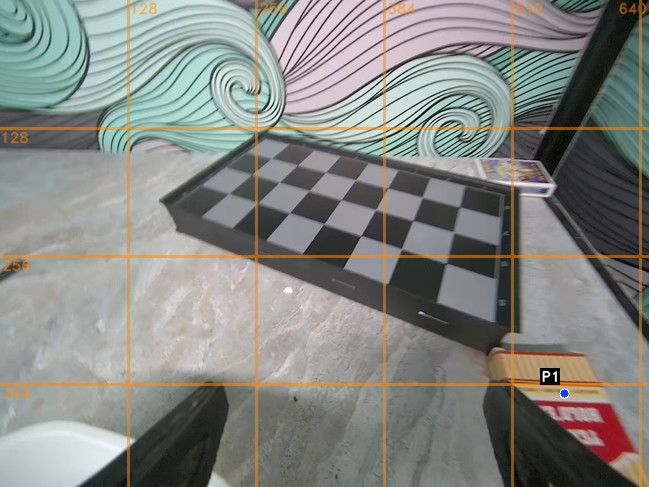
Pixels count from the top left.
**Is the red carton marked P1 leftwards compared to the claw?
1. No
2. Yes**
1. No

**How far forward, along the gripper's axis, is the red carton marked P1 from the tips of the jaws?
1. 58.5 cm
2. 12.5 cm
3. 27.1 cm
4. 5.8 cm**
4. 5.8 cm

